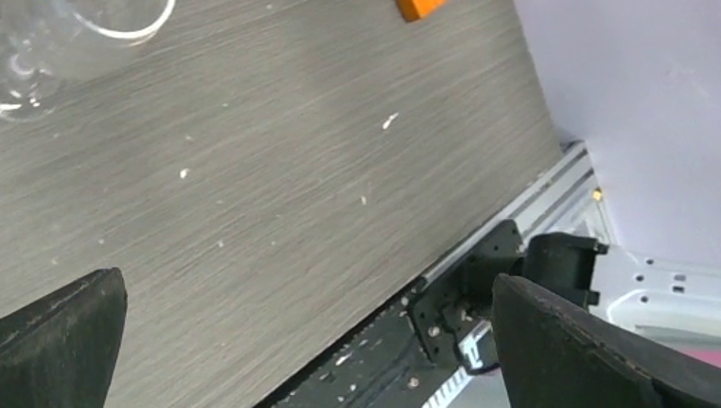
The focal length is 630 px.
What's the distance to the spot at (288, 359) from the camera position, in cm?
52.4 centimeters.

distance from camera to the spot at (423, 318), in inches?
24.7 inches.

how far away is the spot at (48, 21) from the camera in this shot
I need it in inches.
10.4 inches.

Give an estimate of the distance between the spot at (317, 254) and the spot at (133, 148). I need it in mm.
187 millimeters.

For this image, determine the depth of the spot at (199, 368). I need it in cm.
46.9 centimeters.

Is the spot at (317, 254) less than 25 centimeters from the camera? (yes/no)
No.

